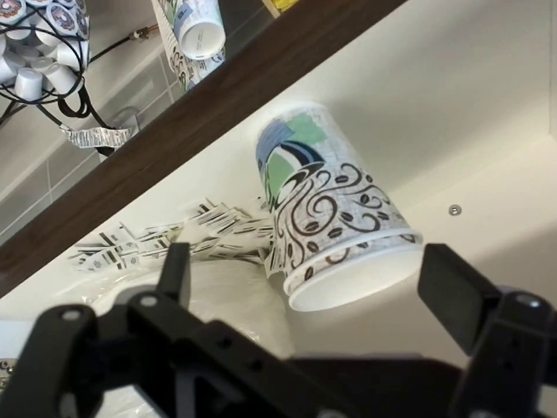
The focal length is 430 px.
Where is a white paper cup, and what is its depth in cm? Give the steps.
Location: (198, 24)
Opposite edges: (174, 30), (224, 30)
Apparent size = 224 − 174 = 50 px
True size ≈ 6.3 cm
Depth = focal length × true size / apparent size = 430 × 6.3 / 50 = 54.2 cm
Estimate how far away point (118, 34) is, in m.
0.87
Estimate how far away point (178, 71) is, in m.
0.63
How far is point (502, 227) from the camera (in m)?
0.47
